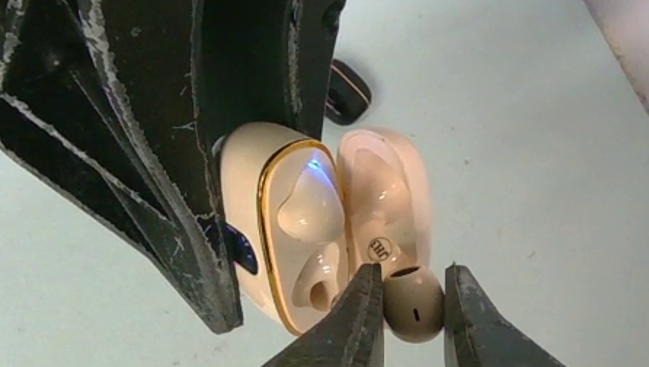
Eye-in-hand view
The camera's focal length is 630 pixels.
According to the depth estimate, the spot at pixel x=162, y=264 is 17.7 cm from the camera.
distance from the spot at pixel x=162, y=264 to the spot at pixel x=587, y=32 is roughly 61.7 cm
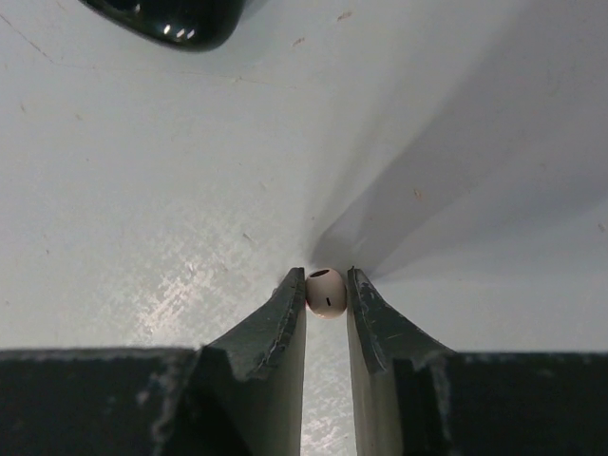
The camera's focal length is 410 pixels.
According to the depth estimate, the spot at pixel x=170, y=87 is 13.7 cm from the camera.
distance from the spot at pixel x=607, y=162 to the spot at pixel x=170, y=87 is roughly 13.5 cm
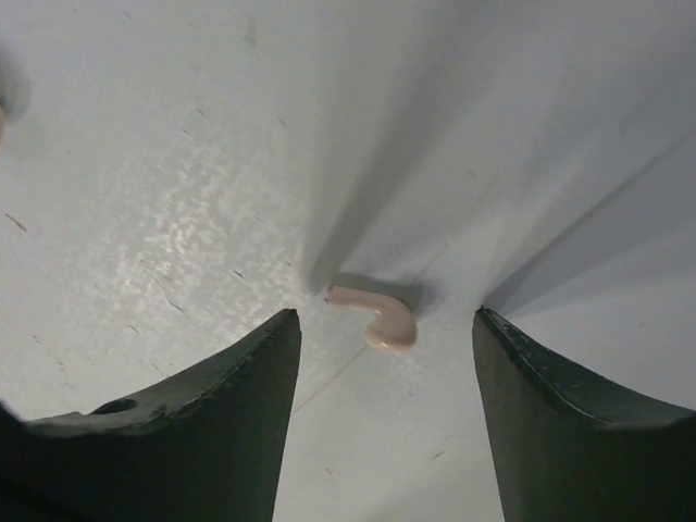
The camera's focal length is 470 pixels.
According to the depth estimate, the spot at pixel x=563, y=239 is 12.2 cm from the camera.
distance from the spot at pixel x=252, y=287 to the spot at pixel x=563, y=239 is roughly 9.8 cm
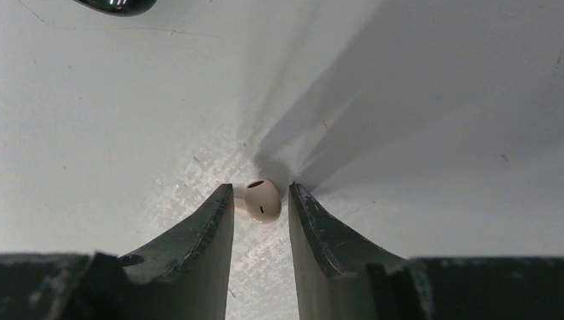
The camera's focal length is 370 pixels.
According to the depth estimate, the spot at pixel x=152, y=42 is 13.8 cm from the camera.
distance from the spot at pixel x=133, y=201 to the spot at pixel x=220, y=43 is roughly 11.5 cm
